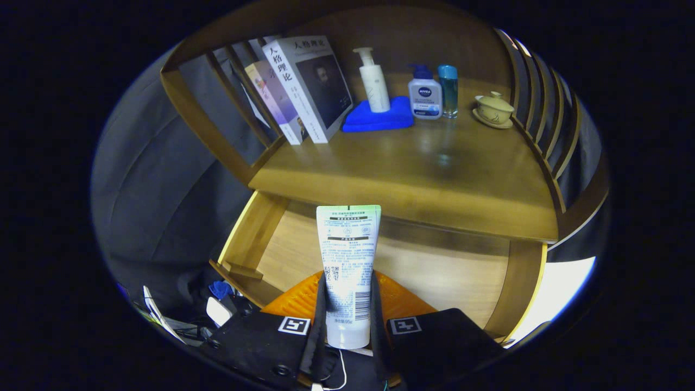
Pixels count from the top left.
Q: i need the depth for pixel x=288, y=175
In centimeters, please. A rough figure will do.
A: 30 cm
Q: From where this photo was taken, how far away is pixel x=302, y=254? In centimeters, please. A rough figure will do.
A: 33 cm
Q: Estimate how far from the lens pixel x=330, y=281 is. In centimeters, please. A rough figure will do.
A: 12 cm
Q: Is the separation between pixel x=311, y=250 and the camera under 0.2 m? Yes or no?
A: no
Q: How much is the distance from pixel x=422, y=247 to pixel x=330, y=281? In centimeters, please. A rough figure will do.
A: 21 cm
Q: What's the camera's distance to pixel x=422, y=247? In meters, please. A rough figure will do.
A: 0.28 m
